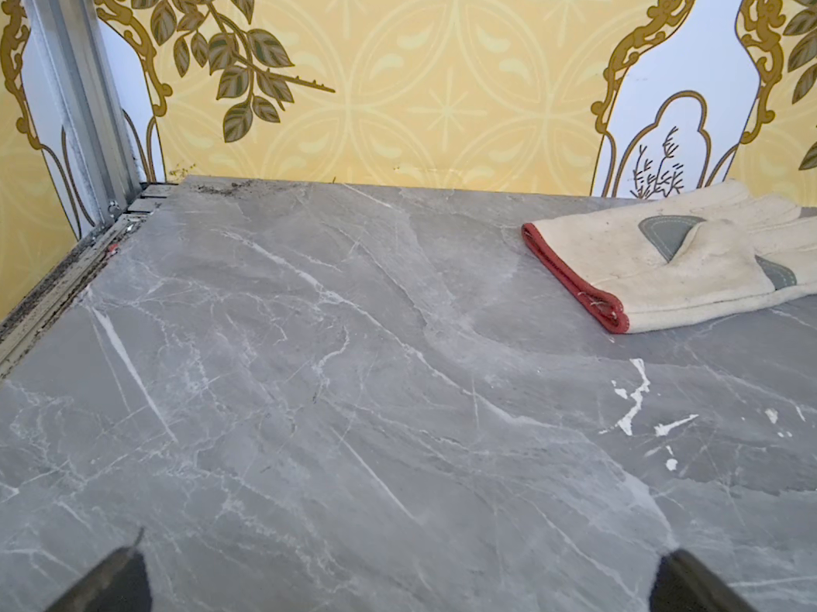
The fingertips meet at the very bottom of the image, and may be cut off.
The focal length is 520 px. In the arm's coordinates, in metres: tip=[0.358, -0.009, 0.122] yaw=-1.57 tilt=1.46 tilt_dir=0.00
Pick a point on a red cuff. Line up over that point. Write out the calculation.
Red cuff: pixel (577, 280)
Spot straight below the gripper: below the image
Offset right in the image ≈ 0.132 m
Offset up in the image ≈ 0.254 m
Image right, in the arm's axes = (cos(yaw), sin(yaw)) = (cos(-1.57), sin(-1.57)) = (0.001, -1.000)
Image up, in the arm's axes = (-sin(yaw), cos(yaw)) = (1.000, 0.001)
Move = offset right * image right + offset up * image up = 0.132 * (0.001, -1.000) + 0.254 * (1.000, 0.001) = (0.254, -0.132) m
Goal = tip + move = (0.358, -0.009) + (0.254, -0.132) = (0.612, -0.141) m
Length of the move = sqrt(0.254^2 + (-0.132)^2) = 0.286 m
Lined up already (within 0.02 m)? 0.286 >= 0.02, so no
